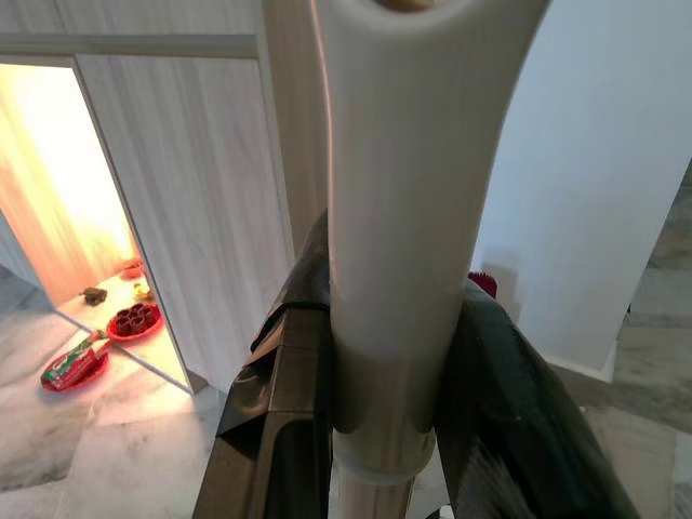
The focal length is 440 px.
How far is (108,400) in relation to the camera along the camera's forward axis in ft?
3.445

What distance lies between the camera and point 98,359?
1130 mm

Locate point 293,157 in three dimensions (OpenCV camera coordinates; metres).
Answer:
(-0.072, -0.124, 0.535)

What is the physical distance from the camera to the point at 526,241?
34.10 inches

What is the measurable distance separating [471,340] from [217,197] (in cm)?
61.7

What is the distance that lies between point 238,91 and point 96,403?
0.902 metres

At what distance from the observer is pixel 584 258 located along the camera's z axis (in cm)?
82.7

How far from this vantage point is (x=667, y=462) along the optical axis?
2.813 feet

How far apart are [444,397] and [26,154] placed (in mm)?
1472

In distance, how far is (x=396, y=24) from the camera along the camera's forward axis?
5.7 cm

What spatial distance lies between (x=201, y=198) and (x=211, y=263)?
12.7 centimetres

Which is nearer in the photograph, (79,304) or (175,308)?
(175,308)

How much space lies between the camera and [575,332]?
0.907 meters

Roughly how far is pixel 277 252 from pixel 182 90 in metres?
0.244

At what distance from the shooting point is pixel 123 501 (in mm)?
845

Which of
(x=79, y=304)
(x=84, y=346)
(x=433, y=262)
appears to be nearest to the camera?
(x=433, y=262)

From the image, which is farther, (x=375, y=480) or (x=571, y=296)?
(x=571, y=296)

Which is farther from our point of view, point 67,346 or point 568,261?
point 67,346

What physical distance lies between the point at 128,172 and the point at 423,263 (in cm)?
80.1

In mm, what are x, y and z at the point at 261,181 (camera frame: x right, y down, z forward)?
(-117, -99, 561)

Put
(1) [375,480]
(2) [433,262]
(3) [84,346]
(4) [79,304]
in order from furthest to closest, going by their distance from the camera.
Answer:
(4) [79,304]
(3) [84,346]
(1) [375,480]
(2) [433,262]

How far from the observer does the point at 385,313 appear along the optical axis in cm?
6.4

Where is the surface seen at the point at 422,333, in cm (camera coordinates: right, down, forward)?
(1.0, 1.1, 6.6)
